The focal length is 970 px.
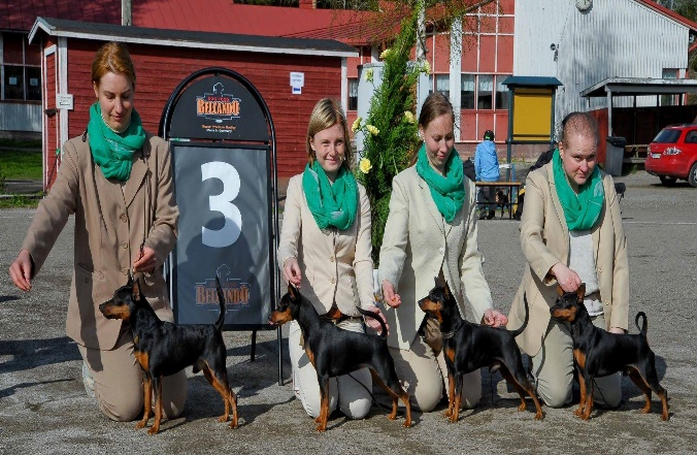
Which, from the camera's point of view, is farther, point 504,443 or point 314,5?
point 314,5

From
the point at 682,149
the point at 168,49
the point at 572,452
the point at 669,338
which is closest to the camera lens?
the point at 572,452

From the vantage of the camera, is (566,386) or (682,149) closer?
(566,386)

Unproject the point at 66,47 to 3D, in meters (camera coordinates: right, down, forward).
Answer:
(-6.74, -4.29, 23.28)

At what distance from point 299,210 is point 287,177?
20.1 m

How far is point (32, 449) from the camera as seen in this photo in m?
5.02

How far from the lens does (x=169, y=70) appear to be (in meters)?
24.4

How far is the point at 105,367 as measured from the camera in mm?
5547

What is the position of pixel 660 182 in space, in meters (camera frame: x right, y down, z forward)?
(9.95, -1.45, 31.08)

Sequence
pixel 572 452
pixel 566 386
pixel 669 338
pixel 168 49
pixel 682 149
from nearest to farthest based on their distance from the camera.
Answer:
1. pixel 572 452
2. pixel 566 386
3. pixel 669 338
4. pixel 168 49
5. pixel 682 149

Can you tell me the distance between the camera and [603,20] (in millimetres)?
40281

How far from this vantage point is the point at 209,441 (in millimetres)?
5188

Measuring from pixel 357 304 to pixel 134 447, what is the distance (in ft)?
5.44

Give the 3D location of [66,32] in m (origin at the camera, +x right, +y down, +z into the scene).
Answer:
(-6.66, -4.60, 23.02)

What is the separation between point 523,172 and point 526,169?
0.83 m

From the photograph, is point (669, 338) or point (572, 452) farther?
point (669, 338)

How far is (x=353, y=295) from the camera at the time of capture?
236 inches

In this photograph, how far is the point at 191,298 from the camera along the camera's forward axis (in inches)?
267

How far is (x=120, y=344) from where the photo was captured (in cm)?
557

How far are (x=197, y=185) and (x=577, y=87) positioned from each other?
35.2 meters

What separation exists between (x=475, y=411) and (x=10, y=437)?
2.68m

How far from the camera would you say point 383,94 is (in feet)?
26.0

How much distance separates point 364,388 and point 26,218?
13.6 meters
